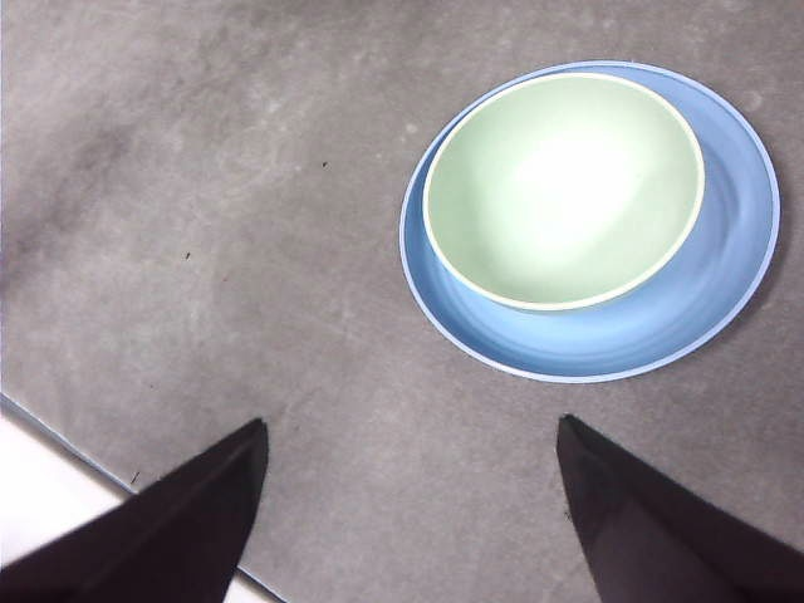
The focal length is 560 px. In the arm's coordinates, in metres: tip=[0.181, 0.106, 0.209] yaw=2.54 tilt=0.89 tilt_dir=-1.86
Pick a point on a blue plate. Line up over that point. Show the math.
Blue plate: pixel (630, 336)
Where the gripper would land: (544, 522)
Error right in the picture ≈ 0.054 m
Error up in the picture ≈ 0.091 m
Picture right, in the arm's axes = (cos(yaw), sin(yaw)) = (cos(2.54), sin(2.54)) = (-0.824, 0.566)
Picture up, in the arm's axes = (-sin(yaw), cos(yaw)) = (-0.566, -0.824)
Move = error right · picture right + error up · picture up = 0.054 · (-0.824, 0.566) + 0.091 · (-0.566, -0.824) = (-0.096, -0.044) m
Goal = tip + move = (0.181, 0.106) + (-0.096, -0.044) = (0.085, 0.062) m
Length of the move = √((-0.096)² + (-0.044)²) = 0.106 m
Lined up before the move (within 0.02 m)? 0.106 ≥ 0.02, so no
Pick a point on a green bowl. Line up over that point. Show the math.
Green bowl: pixel (565, 187)
Where the gripper would land: (544, 522)
Error right in the picture ≈ 0.032 m
Error up in the picture ≈ 0.190 m
Picture right, in the arm's axes = (cos(yaw), sin(yaw)) = (cos(2.54), sin(2.54)) = (-0.824, 0.566)
Picture up, in the arm's axes = (-sin(yaw), cos(yaw)) = (-0.566, -0.824)
Move = error right · picture right + error up · picture up = 0.032 · (-0.824, 0.566) + 0.190 · (-0.566, -0.824) = (-0.134, -0.138) m
Goal = tip + move = (0.181, 0.106) + (-0.134, -0.138) = (0.047, -0.032) m
Length of the move = √((-0.134)² + (-0.138)²) = 0.192 m
Lined up before the move (within 0.02 m)? 0.192 ≥ 0.02, so no
